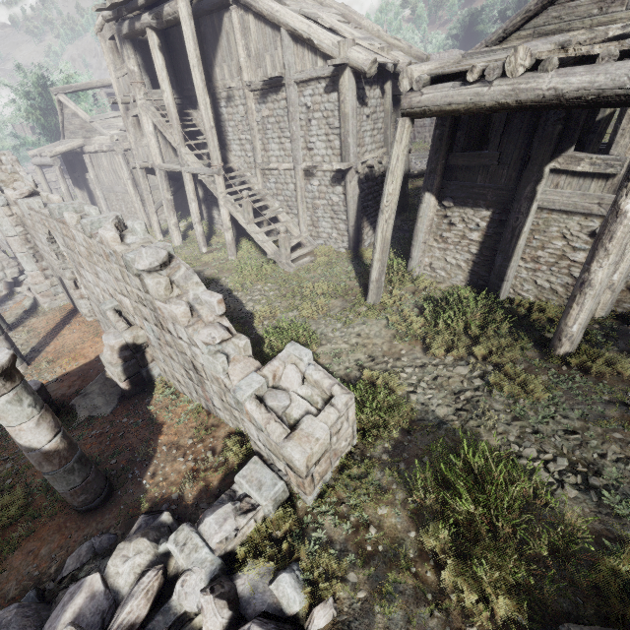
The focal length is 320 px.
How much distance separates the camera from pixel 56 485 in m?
5.00

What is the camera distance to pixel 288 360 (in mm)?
5270

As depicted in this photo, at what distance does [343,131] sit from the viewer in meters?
10.8

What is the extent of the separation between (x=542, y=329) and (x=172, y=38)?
60.5ft

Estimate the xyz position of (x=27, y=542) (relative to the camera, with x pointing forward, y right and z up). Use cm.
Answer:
(518, -473, -375)

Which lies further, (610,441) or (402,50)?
(402,50)

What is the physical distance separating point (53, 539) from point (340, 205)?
12.0 meters

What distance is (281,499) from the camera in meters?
4.68

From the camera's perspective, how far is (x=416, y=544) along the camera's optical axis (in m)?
3.81

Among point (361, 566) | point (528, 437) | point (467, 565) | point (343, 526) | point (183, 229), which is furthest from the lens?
point (183, 229)

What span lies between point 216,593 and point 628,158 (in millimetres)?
10071

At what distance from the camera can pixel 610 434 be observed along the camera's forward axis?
471 cm

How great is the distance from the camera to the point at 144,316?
690 cm

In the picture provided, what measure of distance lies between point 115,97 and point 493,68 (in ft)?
54.9

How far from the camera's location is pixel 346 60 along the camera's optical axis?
9.66m

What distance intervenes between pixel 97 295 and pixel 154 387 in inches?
131

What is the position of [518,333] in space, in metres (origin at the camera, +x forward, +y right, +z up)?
(7.46, 4.81, -0.43)

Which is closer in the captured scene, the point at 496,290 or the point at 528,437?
the point at 528,437

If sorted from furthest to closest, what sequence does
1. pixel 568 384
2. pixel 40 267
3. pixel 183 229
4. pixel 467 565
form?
pixel 183 229
pixel 40 267
pixel 568 384
pixel 467 565

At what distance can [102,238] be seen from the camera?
20.7 ft

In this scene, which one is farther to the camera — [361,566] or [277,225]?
[277,225]

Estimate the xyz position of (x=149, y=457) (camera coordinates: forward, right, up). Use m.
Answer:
(6.40, -3.37, -2.89)

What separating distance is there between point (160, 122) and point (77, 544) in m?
15.3
